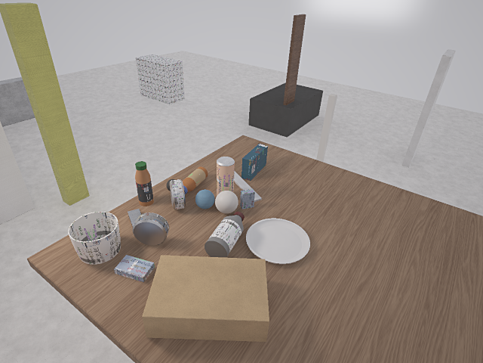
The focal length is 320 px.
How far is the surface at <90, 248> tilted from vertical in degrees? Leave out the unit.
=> 3
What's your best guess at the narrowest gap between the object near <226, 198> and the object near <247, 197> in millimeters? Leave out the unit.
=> 13
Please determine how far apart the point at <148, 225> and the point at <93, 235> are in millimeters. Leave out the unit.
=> 164
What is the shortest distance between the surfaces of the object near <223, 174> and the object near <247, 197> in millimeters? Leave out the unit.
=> 35
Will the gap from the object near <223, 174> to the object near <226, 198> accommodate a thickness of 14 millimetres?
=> No
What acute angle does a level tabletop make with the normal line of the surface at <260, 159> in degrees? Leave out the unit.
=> 1
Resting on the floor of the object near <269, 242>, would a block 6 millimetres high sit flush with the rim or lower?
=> Yes
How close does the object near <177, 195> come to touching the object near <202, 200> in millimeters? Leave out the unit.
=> 31
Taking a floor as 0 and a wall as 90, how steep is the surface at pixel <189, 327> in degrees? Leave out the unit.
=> 90
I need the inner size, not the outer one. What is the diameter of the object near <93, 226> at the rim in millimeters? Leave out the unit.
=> 104
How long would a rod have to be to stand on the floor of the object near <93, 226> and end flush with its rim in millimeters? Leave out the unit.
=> 71
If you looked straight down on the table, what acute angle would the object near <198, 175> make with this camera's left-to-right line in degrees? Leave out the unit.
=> 65
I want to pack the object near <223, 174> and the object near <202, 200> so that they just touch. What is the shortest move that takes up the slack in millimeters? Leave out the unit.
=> 21
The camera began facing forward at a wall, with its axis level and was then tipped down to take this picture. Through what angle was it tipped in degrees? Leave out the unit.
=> 33
